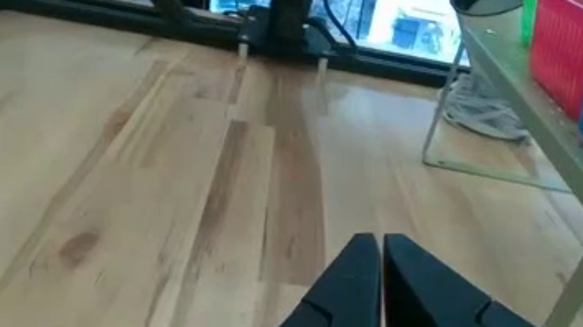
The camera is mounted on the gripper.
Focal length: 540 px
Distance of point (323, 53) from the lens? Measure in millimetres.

712

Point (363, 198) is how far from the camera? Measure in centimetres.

43.9

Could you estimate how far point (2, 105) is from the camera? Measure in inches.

18.7

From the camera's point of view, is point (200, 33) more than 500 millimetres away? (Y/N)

Y.

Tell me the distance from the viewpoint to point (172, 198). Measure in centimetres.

39.5

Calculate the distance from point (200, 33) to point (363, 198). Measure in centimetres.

39.2

